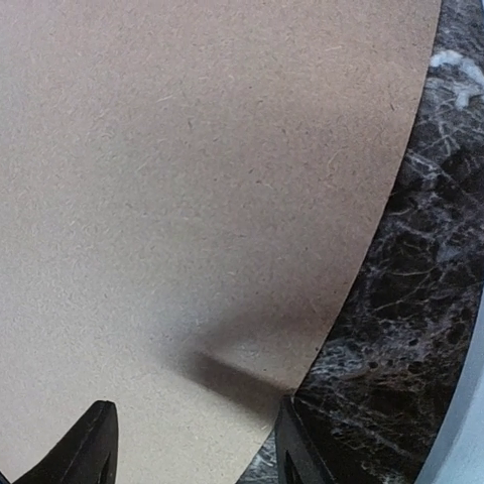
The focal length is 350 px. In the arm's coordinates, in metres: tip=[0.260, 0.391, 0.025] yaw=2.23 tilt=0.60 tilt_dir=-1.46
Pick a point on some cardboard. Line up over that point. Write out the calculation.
Cardboard: pixel (160, 176)
Spot straight below the gripper: (219, 395)
Offset right in the image ≈ -0.020 m
Offset up in the image ≈ 0.070 m
Image right, in the arm's axes = (cos(yaw), sin(yaw)) = (cos(2.23), sin(2.23)) = (-0.612, 0.790)
Image up, in the arm's axes = (-sin(yaw), cos(yaw)) = (-0.790, -0.612)
Move = offset right × image right + offset up × image up = -0.020 × (-0.612, 0.790) + 0.070 × (-0.790, -0.612) = (-0.043, -0.059) m
Target = tip + move = (0.260, 0.391) + (-0.043, -0.059) = (0.217, 0.332) m
Distance to move = √((-0.043)² + (-0.059)²) = 0.073 m
Lined up already (within 0.02 m)? 0.073 ≥ 0.02, so no
